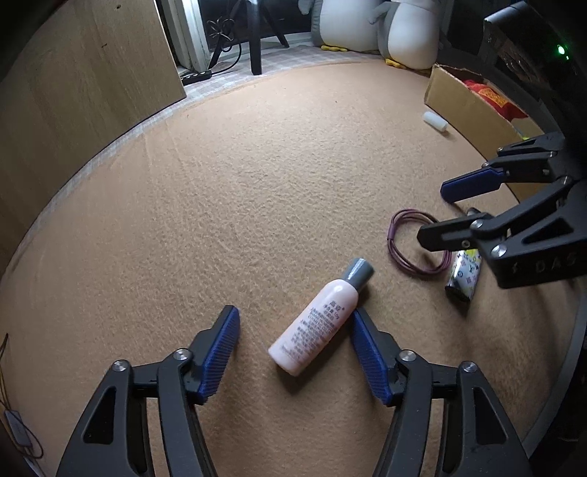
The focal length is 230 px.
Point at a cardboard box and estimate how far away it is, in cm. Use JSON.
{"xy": [461, 106], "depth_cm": 17.3}
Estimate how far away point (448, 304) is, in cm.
12.3
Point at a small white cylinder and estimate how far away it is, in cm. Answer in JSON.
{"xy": [431, 118], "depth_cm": 19.5}
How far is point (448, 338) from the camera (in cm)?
11.3
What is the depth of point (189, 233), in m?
0.151
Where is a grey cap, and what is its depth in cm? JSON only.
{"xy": [359, 270], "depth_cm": 12.0}
